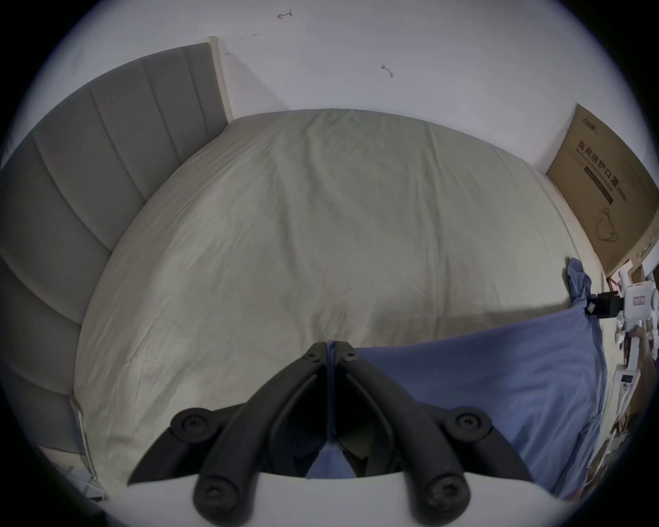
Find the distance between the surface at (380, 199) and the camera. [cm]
25.9 centimetres, roughly.
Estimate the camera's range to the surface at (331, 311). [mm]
Somewhere near 177 millimetres.
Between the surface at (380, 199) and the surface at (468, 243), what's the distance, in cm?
Looks like 13.7 centimetres.
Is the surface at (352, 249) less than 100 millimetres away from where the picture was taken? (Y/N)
N
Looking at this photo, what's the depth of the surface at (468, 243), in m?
Maybe 0.220 metres.
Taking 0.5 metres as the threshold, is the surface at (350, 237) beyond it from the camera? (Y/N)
N
